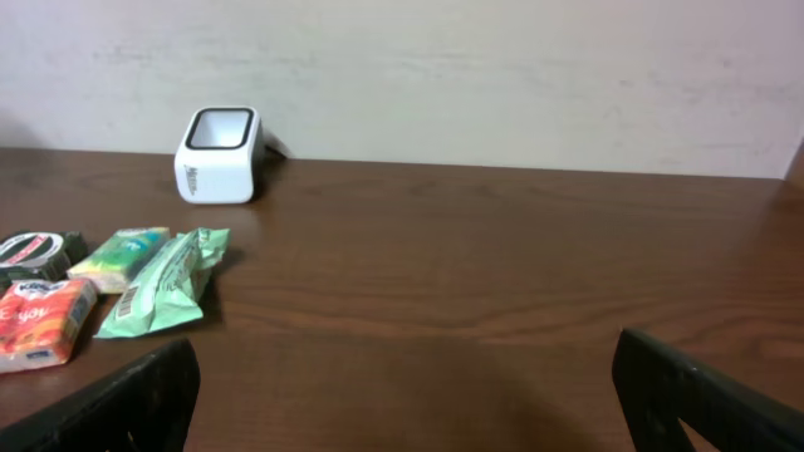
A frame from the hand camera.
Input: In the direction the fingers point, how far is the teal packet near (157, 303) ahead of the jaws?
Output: 17.4 cm
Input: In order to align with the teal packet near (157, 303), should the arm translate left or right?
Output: left
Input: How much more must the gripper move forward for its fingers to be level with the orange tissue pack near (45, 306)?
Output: 17.0 cm
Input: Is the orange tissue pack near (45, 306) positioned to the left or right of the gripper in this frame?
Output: left
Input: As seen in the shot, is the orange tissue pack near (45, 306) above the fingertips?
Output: yes
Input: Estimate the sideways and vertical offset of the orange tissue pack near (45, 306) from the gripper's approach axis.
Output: left by 25.9 cm / down by 10.7 cm
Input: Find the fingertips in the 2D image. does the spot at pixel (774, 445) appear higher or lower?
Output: lower
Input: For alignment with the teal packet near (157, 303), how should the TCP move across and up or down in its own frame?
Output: left by 17.8 cm / down by 10.5 cm
